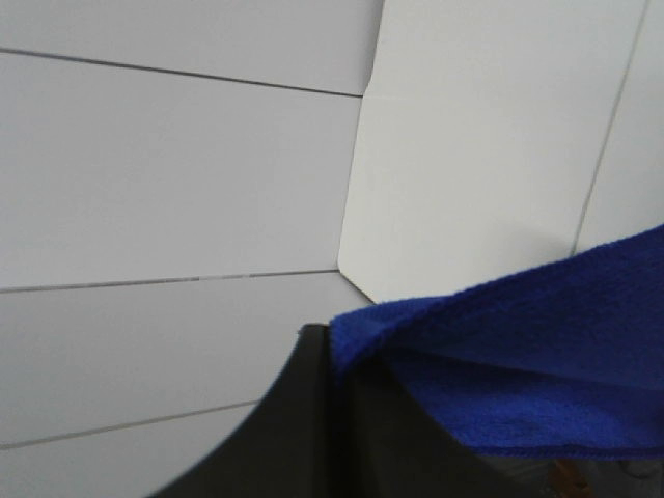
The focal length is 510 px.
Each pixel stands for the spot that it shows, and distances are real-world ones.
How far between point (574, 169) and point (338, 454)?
2.041 ft

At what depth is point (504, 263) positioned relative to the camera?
2.401 ft

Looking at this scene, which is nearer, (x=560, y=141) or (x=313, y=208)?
(x=560, y=141)

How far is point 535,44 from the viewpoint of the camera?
0.690 meters

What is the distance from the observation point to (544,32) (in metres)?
0.678

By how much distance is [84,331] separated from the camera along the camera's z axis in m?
0.858

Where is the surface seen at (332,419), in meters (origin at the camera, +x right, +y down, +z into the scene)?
(0.000, 0.039, 0.104)

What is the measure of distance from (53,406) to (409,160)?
72.3 centimetres

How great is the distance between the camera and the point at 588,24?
62.1 cm

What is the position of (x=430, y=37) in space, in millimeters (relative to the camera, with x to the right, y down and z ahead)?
(172, -325, 886)

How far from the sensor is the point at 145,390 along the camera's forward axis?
0.883 m

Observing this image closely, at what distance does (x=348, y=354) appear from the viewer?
0.318ft

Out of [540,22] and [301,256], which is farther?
[301,256]

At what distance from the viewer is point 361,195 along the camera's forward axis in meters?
1.076

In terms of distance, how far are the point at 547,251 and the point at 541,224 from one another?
3.7 cm

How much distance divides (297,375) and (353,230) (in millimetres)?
1017
